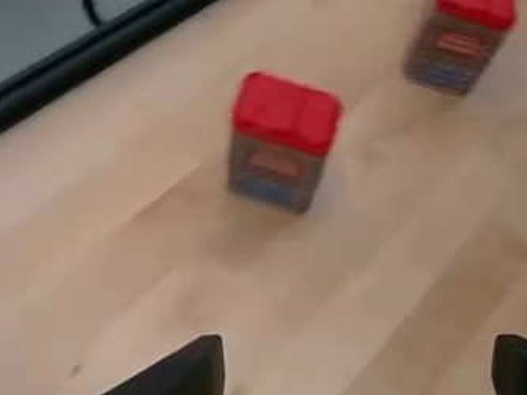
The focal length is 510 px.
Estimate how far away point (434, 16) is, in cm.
39.1
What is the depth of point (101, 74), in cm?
39.2
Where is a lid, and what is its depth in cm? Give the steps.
Location: (288, 114)
Endpoints: (238, 98), (336, 129)
Span in pixels = √((336 − 238)² + (129 − 98)²) = 103 px
Actual span ≈ 6.2 cm
Depth = focal length × actual span ÷ span in pixels = 510 × 6.2 ÷ 103 = 30.7 cm
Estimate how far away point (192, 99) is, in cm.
40.0
